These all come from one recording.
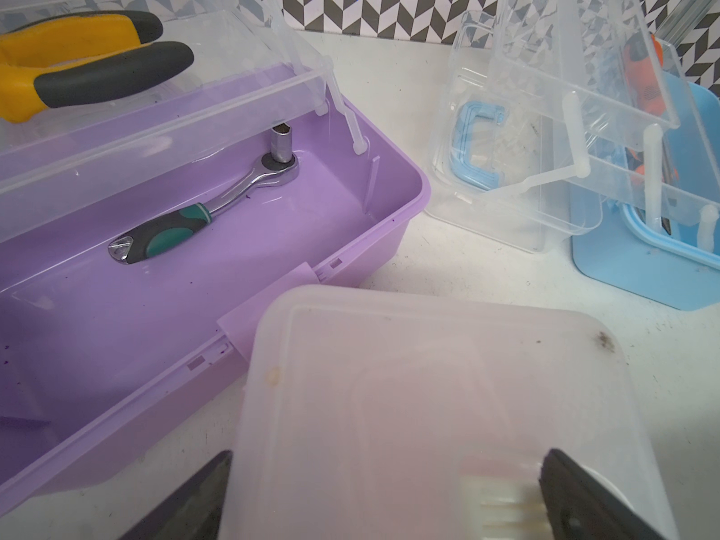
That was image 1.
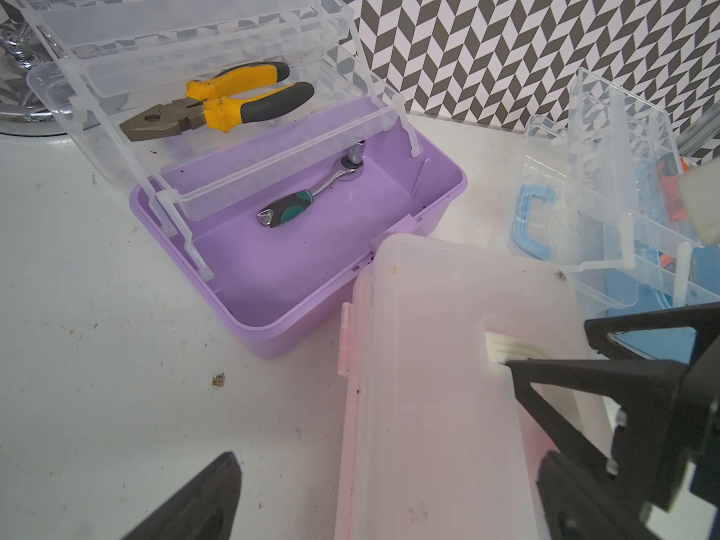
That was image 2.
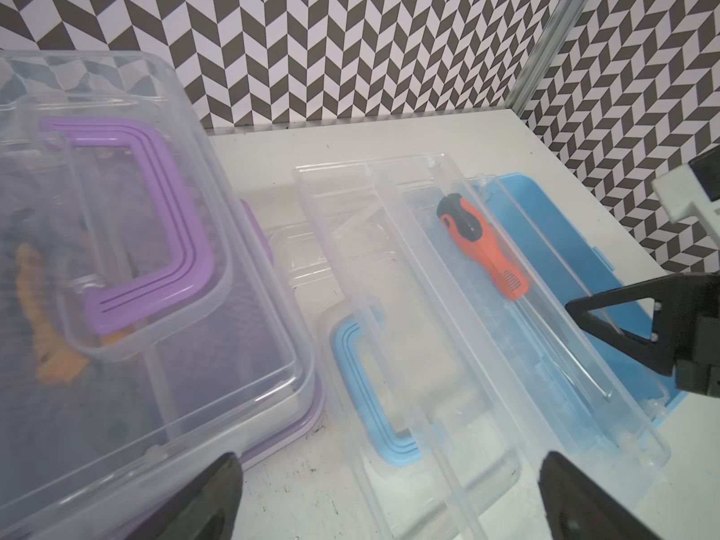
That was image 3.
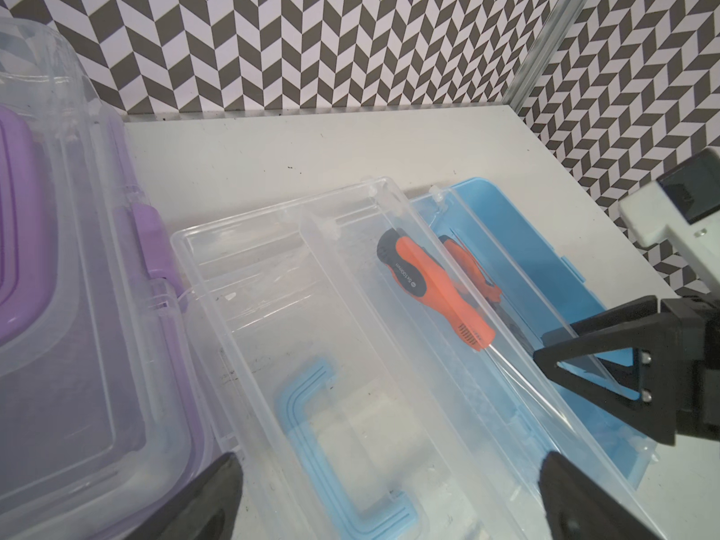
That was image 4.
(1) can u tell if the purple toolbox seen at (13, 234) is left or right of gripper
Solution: Left.
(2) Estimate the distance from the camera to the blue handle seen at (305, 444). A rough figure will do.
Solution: 0.23m.
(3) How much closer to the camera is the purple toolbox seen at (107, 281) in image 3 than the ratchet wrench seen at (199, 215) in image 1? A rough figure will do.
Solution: 0.10m.
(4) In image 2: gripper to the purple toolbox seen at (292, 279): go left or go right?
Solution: Left.
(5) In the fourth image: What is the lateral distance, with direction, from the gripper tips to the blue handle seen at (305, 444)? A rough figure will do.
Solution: 0.05m to the left.
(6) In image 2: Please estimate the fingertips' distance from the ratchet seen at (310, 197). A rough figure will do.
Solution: 0.30m.
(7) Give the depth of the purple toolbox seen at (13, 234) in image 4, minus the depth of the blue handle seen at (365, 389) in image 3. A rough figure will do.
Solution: -0.13m.
